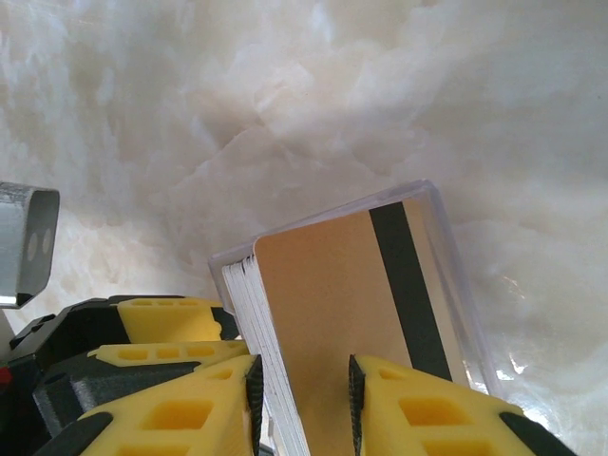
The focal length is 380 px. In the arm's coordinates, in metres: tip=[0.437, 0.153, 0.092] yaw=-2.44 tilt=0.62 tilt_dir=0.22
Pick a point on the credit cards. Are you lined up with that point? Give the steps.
Credit cards: at (332, 304)
Going straight down, the gripper lands at: (313, 367)
Gap right in the picture ~ 0.000 m
Gap up in the picture ~ 0.013 m
Picture right, in the arm's axes = (cos(yaw), sin(yaw)) = (cos(-2.44), sin(-2.44)) = (-0.764, -0.645)
Picture up, in the arm's axes = (-sin(yaw), cos(yaw)) = (0.645, -0.764)
Move = gap right * picture right + gap up * picture up = 0.000 * (-0.764, -0.645) + 0.013 * (0.645, -0.764) = (0.008, -0.010) m
Goal = tip + move = (0.437, 0.153) + (0.008, -0.010) = (0.445, 0.143) m
Distance to move = sqrt(0.008**2 + (-0.010)**2) = 0.013 m
Lined up (within 0.02 m)? 0.013 < 0.02, so yes
